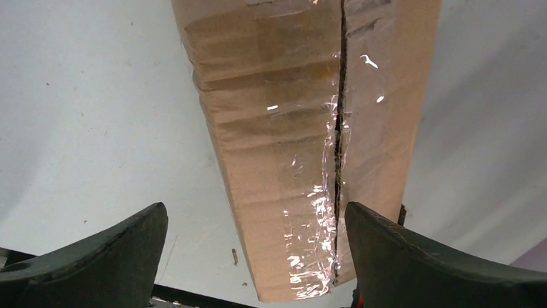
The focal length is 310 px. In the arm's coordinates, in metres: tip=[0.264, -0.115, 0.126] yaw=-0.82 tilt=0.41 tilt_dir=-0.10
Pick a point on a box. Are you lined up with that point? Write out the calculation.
Box: pixel (277, 143)
Spot straight below the gripper: (255, 207)
Offset right in the image ≈ 0.012 m
Offset up in the image ≈ 0.033 m
Image right, in the arm's axes = (cos(yaw), sin(yaw)) = (cos(-0.82), sin(-0.82)) = (0.682, -0.731)
Image up, in the arm's axes = (-sin(yaw), cos(yaw)) = (0.731, 0.682)
Move = offset right × image right + offset up × image up = 0.012 × (0.682, -0.731) + 0.033 × (0.731, 0.682) = (0.032, 0.014) m
Target = tip + move = (0.264, -0.115) + (0.032, 0.014) = (0.296, -0.101) m
Distance to move = √(0.032² + 0.014²) = 0.035 m
Lined up (within 0.02 m)? 0.035 ≥ 0.02, so no
